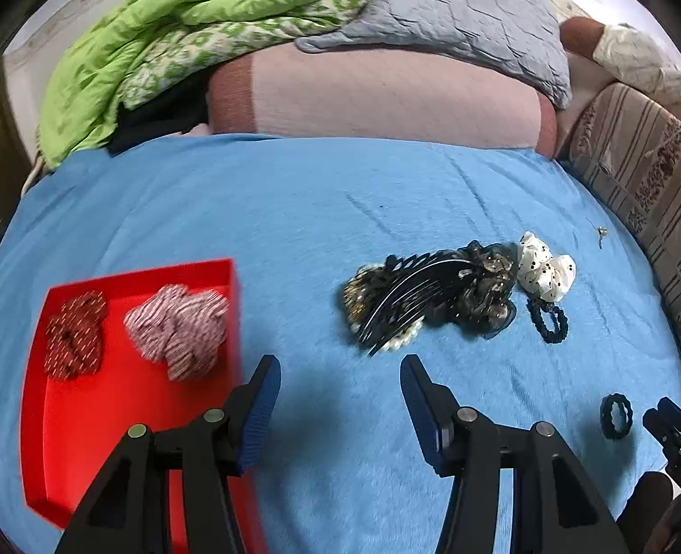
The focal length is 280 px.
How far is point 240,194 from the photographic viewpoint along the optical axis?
12.66 inches

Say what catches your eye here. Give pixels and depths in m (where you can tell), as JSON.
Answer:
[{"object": "black hair tie", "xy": [547, 319]}, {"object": "pink bolster", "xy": [379, 97], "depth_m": 0.420}, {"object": "dark red dotted scrunchie", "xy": [75, 333]}, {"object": "red tray", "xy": [119, 412], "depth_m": 0.149}, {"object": "white dotted scrunchie", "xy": [544, 268], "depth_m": 0.231}, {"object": "grey pillow", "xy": [456, 30]}]

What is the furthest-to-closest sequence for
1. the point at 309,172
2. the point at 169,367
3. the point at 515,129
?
the point at 515,129 → the point at 309,172 → the point at 169,367

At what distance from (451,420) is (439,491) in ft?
0.441

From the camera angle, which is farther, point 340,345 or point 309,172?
point 309,172

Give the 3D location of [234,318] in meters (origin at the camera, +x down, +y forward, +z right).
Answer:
(0.031, 0.197, -0.081)

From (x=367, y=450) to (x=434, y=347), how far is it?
10.1 cm

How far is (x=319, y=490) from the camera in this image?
143mm

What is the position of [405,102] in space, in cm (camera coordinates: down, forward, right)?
(-32.5, 42.8, 11.8)

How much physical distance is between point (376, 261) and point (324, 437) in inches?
6.58

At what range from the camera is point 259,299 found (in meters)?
0.233

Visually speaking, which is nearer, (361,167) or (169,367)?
(169,367)

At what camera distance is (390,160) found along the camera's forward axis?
396 mm

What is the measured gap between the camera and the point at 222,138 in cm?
41.1

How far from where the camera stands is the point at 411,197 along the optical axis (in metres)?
0.336

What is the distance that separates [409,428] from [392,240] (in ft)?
0.608

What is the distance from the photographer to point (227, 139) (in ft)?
1.362

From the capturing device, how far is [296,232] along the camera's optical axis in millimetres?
285
